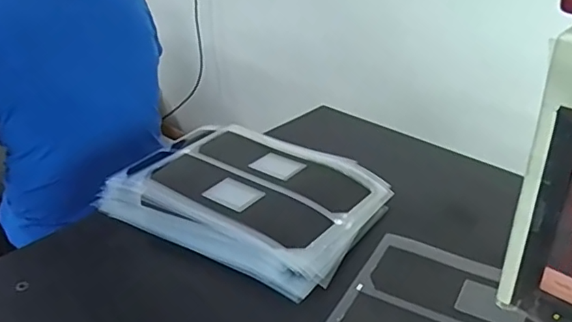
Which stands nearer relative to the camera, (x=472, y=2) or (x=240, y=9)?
(x=472, y=2)

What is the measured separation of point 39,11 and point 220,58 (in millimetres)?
864

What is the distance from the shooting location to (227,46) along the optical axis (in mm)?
1680

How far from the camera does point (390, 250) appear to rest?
66.0cm

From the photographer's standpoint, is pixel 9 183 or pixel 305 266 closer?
pixel 305 266

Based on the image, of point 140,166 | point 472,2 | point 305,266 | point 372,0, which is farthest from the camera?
point 372,0

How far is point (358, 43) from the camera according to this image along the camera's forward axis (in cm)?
149.4

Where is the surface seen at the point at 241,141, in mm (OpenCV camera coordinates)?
(-65, -29, 790)

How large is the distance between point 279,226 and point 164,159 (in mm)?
216

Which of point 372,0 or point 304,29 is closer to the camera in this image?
point 372,0

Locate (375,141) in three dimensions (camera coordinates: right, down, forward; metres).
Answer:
(0.181, -0.039, 1.087)

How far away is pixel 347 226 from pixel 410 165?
1.680 feet

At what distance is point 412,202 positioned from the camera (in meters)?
1.16

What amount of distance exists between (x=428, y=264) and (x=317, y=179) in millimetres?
176

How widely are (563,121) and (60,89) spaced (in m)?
0.80

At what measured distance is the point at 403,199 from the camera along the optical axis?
1.16m

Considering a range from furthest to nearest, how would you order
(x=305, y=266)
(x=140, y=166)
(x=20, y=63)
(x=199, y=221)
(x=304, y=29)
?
(x=304, y=29)
(x=20, y=63)
(x=140, y=166)
(x=199, y=221)
(x=305, y=266)

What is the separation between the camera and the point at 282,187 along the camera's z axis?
2.275 ft

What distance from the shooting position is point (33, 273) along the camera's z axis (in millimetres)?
598

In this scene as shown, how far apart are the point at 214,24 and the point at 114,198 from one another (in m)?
1.03

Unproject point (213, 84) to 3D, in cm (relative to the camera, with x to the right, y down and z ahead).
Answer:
(-23.0, -24.3, 172.3)

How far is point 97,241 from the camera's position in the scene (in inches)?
25.01

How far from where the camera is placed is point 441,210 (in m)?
1.17
